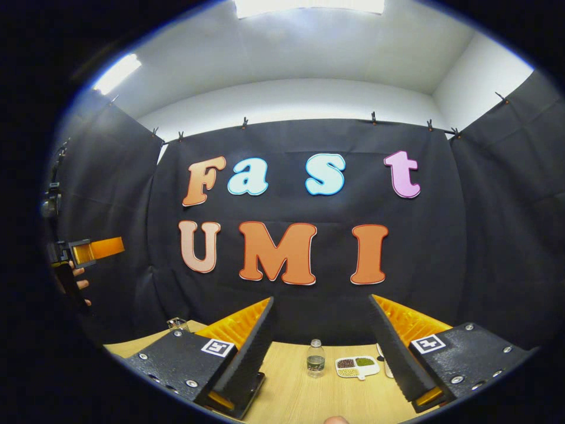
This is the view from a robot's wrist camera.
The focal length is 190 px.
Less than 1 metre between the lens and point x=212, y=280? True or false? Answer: True.
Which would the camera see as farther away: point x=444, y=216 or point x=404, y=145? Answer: Point x=404, y=145.
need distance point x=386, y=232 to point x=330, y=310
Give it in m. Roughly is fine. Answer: Approximately 0.47 metres.
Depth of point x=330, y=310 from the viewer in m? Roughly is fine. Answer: Approximately 0.71 metres.
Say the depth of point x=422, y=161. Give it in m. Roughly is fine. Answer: Approximately 0.77 metres.
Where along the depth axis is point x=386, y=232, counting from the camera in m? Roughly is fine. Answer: Approximately 0.72 metres.
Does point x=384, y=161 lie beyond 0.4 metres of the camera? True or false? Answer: True.
